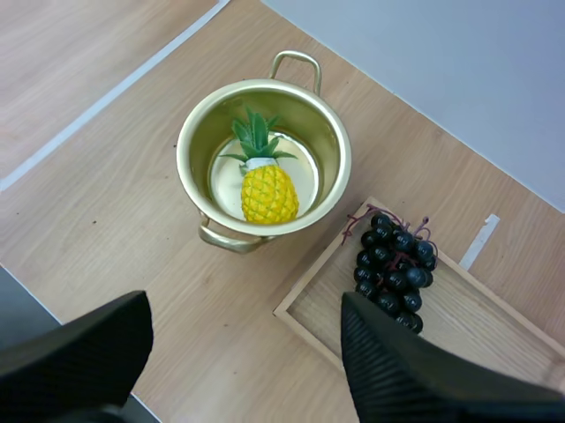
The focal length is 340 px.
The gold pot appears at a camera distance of 37.3 cm.
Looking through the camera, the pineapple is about 32.5 cm away.
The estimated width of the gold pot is 16.3 cm.
